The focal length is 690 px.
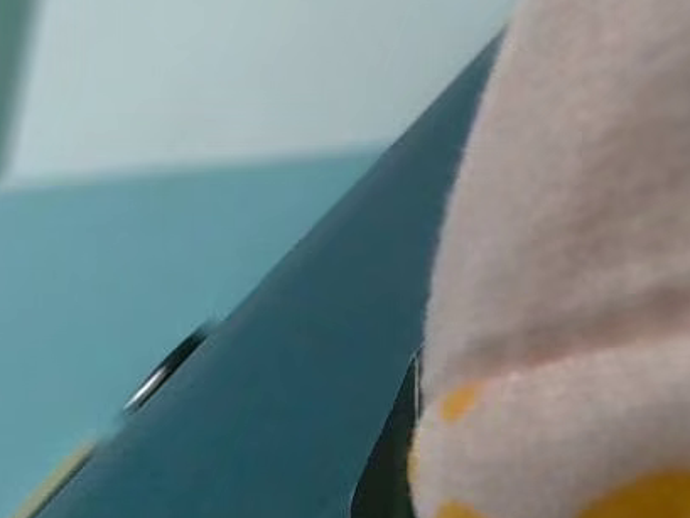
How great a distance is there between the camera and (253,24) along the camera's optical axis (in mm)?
842

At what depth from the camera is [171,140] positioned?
2.770ft

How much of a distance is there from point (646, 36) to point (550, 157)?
1.1 cm

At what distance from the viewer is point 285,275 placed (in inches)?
30.01

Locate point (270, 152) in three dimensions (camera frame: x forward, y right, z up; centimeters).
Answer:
(88.9, -9.5, 13.9)

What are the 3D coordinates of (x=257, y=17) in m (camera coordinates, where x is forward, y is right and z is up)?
(0.841, -0.107, 0.299)

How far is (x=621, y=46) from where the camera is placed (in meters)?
0.047

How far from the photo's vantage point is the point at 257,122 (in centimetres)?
87.9

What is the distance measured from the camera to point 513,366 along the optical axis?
0.057 meters

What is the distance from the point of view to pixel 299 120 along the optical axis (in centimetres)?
89.5

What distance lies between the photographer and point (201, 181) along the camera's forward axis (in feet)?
2.869

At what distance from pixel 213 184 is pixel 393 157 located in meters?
0.238

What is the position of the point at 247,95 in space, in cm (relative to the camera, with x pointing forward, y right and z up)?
(86.4, -12.2, 20.8)

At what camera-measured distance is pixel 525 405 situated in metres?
0.058
